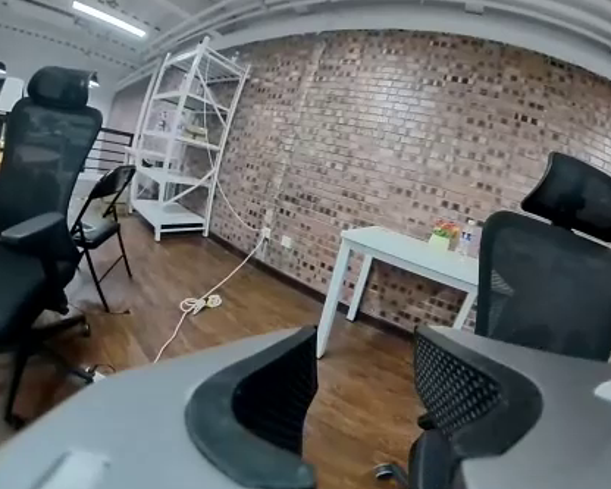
depth order the spot at pixel (241, 82) vs the spot at pixel (340, 27) - farther ... spot at pixel (241, 82)
closer to camera (the spot at pixel (209, 121) vs the spot at pixel (376, 159)) ... spot at pixel (376, 159)
deeper object, the spot at pixel (478, 160) vs the spot at pixel (285, 147) ... spot at pixel (285, 147)
the spot at pixel (218, 162) depth (meters) ... 2.29
